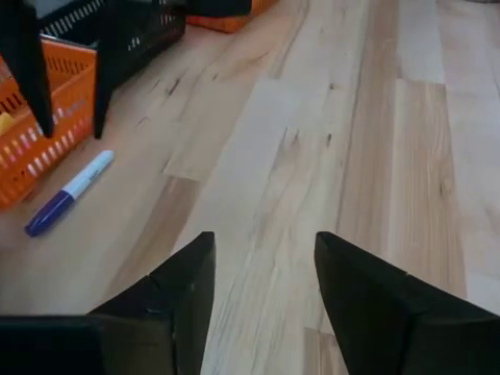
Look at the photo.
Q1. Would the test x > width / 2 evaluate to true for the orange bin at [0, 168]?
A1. no

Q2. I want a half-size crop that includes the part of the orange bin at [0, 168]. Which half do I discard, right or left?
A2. right

